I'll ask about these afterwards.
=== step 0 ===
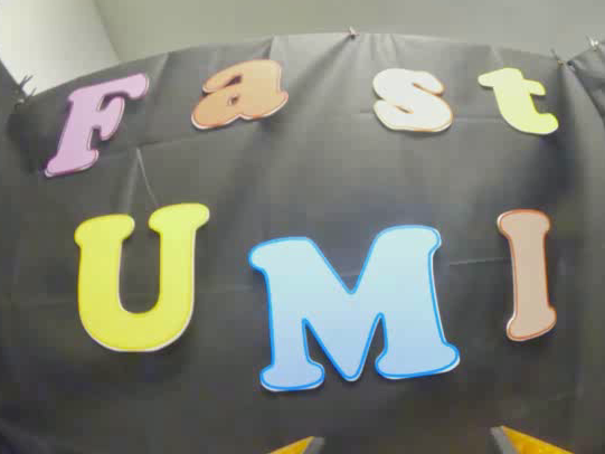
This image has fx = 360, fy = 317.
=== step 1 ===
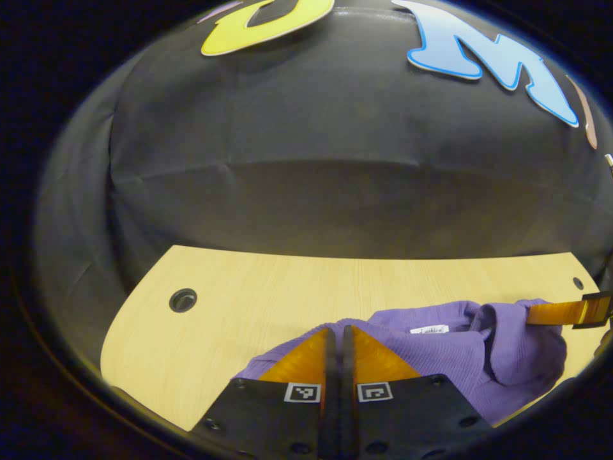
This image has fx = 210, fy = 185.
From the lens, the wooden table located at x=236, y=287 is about 12.9 inches away.
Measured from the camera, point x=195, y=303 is 11.4 inches away.
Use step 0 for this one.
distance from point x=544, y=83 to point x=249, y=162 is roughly 40.7 inches
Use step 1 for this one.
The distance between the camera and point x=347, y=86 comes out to 9.3 inches.
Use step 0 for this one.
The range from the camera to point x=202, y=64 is 42.3 inches.
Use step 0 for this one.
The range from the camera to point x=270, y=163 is 34.6 inches.
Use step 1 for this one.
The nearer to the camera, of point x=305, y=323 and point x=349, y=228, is point x=305, y=323.
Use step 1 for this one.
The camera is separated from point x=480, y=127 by 7.8 inches.
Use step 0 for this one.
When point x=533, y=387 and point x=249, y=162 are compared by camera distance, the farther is point x=249, y=162.
